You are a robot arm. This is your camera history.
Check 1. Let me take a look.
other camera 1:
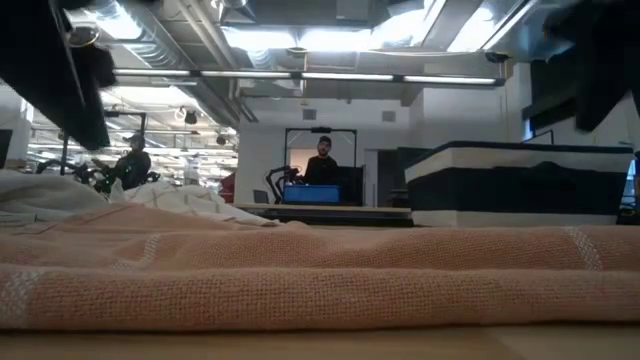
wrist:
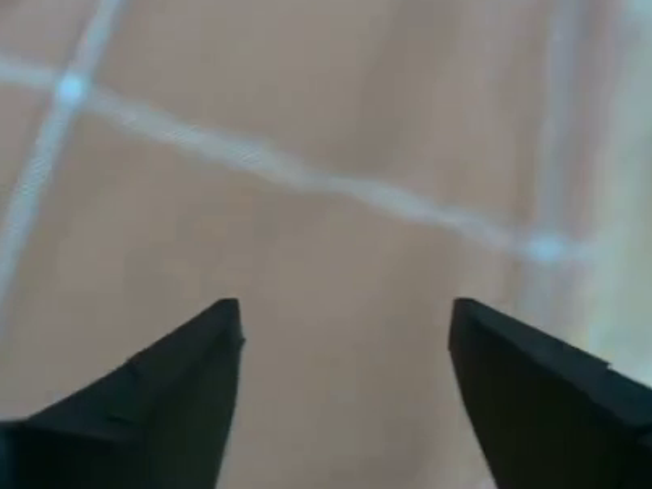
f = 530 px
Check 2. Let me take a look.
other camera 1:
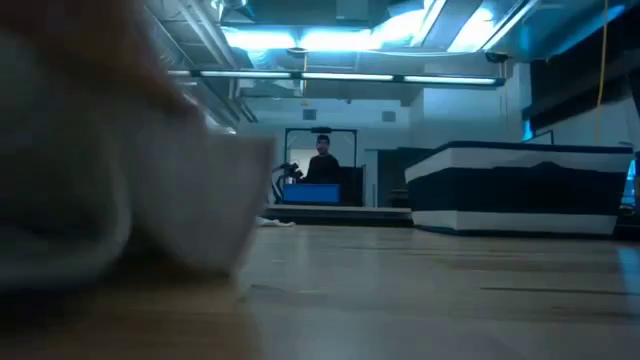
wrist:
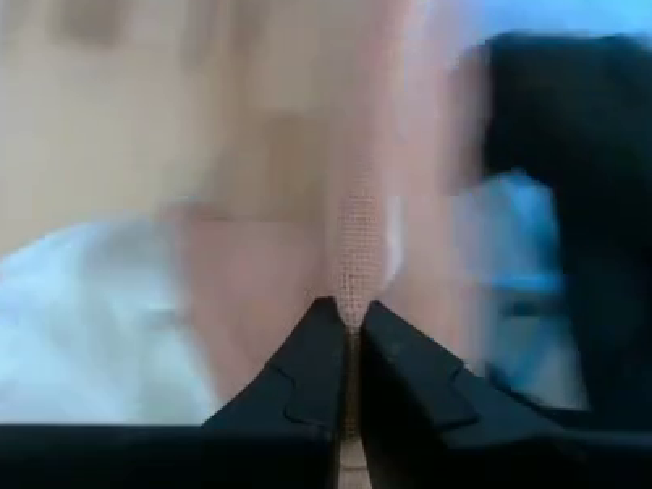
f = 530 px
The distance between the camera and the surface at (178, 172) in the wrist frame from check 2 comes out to 30.7 cm.
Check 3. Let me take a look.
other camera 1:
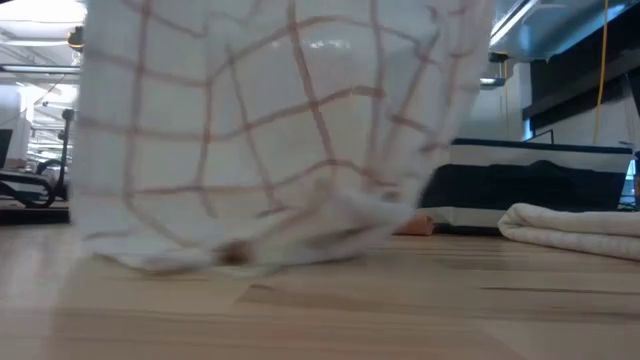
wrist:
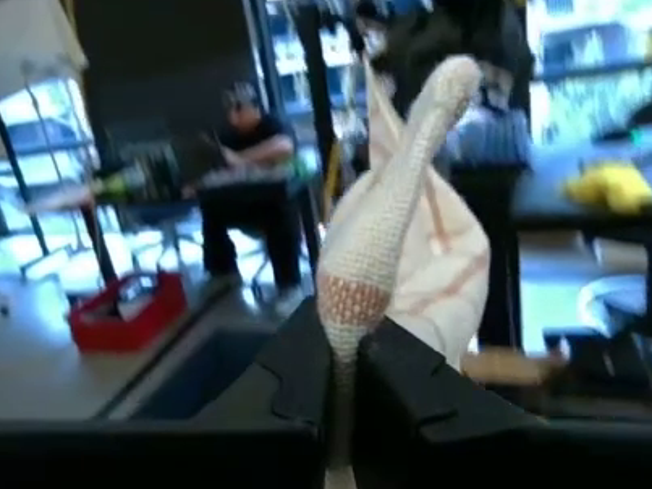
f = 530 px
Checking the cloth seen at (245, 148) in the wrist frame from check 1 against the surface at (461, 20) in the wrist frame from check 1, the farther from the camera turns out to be the surface at (461, 20) in the wrist frame from check 1.
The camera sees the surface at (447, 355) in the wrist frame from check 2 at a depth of 7.9 cm.
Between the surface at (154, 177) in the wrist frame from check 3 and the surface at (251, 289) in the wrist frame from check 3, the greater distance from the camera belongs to the surface at (251, 289) in the wrist frame from check 3.
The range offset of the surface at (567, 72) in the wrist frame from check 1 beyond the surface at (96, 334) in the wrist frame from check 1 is 5.5 cm.
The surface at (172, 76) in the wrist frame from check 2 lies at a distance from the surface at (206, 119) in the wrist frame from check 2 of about 3.6 cm.
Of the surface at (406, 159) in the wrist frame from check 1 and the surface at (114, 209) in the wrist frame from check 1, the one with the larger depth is the surface at (406, 159) in the wrist frame from check 1.
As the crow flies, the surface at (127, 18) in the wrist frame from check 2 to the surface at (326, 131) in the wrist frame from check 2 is 14.9 cm.
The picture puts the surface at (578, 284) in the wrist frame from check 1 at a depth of 19.8 cm.
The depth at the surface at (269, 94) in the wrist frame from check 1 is 18.0 cm.
